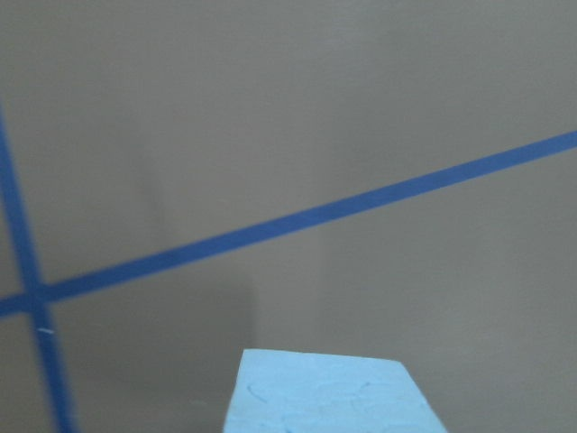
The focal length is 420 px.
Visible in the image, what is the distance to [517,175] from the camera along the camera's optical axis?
242mm

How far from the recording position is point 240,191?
0.221m

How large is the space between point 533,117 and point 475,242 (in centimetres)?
8.3

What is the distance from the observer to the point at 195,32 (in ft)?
0.729

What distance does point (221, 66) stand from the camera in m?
0.223

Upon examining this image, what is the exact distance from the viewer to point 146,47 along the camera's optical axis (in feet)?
0.717

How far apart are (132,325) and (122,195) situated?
66 millimetres

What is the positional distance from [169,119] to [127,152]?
0.088 ft

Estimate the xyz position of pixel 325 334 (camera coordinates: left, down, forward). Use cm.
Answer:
(-2.0, 6.1, 22.3)

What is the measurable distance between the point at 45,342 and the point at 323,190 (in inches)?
6.24

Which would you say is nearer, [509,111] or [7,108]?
[7,108]

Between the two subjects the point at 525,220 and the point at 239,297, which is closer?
the point at 239,297

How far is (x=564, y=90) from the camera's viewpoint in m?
0.250

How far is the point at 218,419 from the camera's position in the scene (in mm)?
214

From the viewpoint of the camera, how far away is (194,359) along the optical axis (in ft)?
0.701

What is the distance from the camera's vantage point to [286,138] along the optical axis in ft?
0.742

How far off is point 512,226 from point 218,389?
0.609ft

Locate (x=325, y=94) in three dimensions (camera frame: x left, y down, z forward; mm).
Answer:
(-20, -68, 230)

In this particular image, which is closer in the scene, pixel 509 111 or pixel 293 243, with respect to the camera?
pixel 293 243

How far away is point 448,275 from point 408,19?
0.147 m

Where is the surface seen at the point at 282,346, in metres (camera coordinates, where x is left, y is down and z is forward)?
(0.003, 0.067, 0.220)
